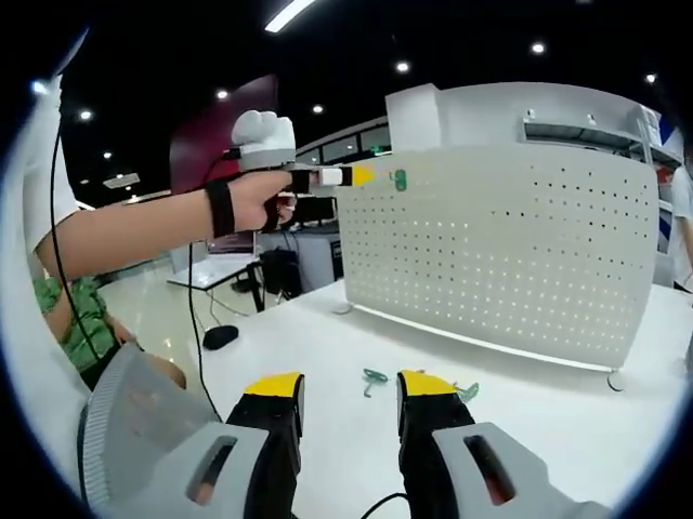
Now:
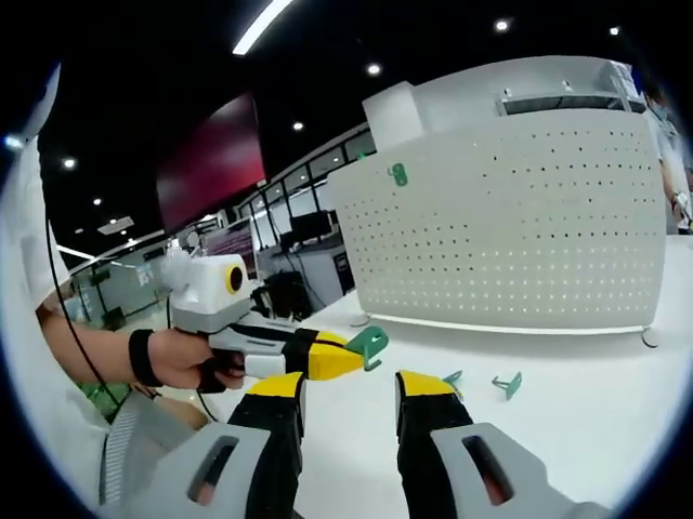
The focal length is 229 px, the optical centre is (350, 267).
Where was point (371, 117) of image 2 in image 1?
[392, 113]
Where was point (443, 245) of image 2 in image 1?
[429, 253]
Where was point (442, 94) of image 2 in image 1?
[466, 103]
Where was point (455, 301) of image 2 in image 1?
[432, 306]
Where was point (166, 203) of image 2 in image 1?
[176, 166]
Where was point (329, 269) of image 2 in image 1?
[324, 254]
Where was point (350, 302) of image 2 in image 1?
[337, 289]
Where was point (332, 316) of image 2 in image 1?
[319, 300]
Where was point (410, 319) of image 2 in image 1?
[389, 315]
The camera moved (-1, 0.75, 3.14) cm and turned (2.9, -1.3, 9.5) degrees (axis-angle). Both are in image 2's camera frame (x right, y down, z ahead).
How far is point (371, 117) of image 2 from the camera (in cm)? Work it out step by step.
Match in image 1: (392, 113)
Lens distortion: too large to triangulate
Depth ≈ 252.0 cm
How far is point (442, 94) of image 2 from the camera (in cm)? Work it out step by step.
Match in image 1: (466, 103)
Lens distortion: too large to triangulate
Depth ≈ 206.4 cm
